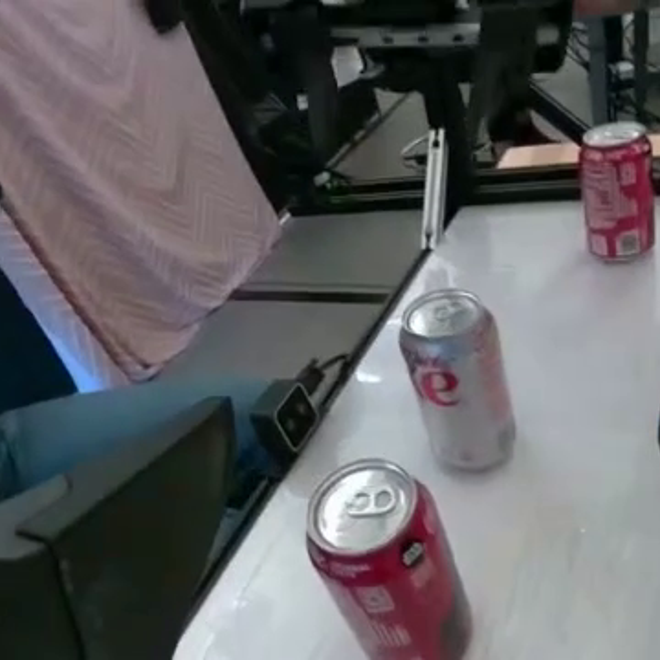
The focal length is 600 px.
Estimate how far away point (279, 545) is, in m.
0.432
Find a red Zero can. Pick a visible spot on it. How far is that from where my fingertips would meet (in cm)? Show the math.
Where the fingertips would meet: at (453, 434), depth ~ 10.9 cm
Red Zero can: at (618, 149), depth ~ 52.6 cm
Ahead = object depth - fingertip depth = 52.6 - 10.9 = 41.7 cm
Right of the fingertips ~ 18.8 cm
Down from the fingertips ~ -18.2 cm
Total distance = sqrt(ahead**2 + right**2 + down**2) = sqrt(41.7**2 + 18.8**2 + (-18.2)**2) = 49.2 cm
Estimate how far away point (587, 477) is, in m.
0.407
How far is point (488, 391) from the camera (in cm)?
39.6
